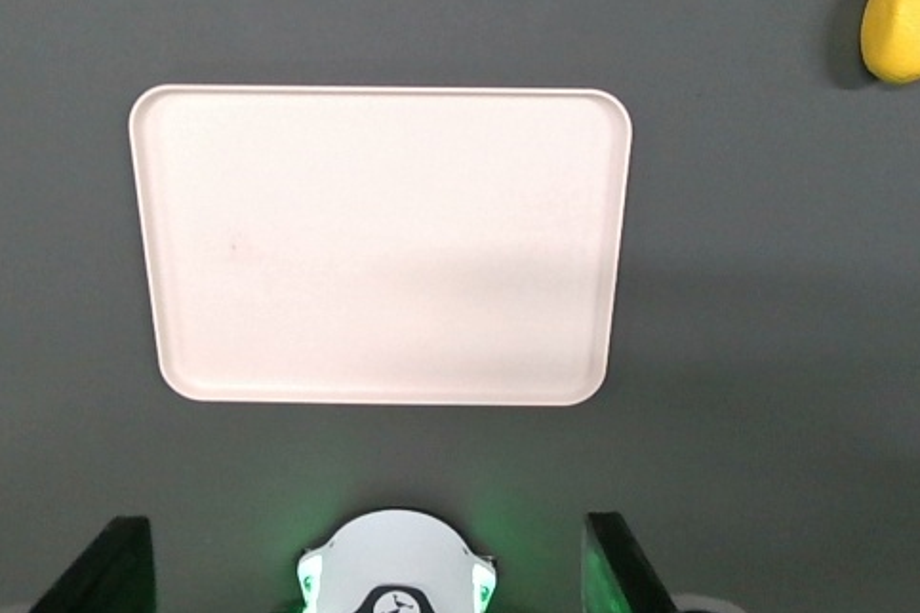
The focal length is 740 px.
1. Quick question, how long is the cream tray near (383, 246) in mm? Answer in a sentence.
The longest visible dimension of the cream tray near (383, 246) is 375 mm.
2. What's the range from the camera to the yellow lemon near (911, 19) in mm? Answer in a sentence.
From the viewpoint of this photo, the yellow lemon near (911, 19) is 482 mm away.
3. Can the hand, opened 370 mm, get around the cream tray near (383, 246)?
Yes.
